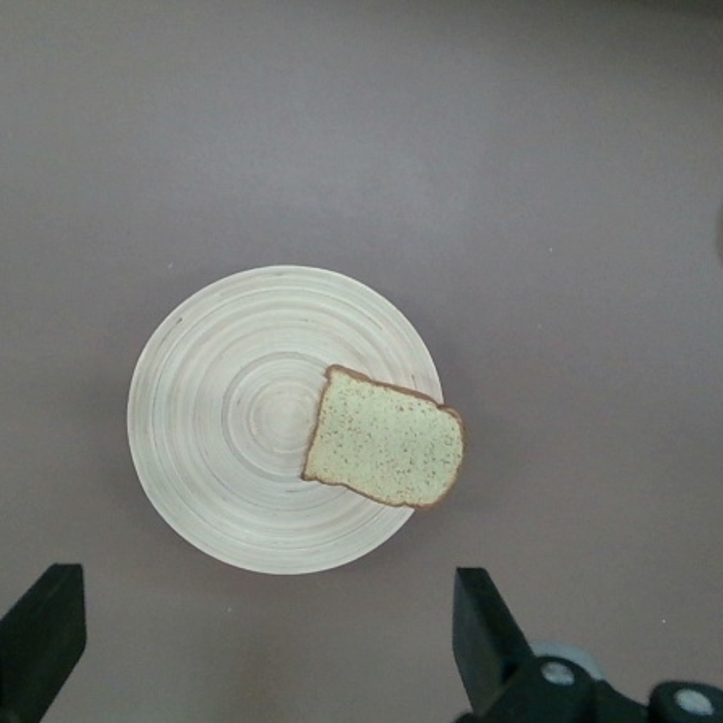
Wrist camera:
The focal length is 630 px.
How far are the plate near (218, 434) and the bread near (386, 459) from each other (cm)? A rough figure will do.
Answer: Estimated: 17 centimeters.
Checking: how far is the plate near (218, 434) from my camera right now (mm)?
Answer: Somewhere near 618 millimeters.
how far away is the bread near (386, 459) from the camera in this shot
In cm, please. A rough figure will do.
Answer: 59 centimeters, roughly.
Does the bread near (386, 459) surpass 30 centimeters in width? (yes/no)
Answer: No
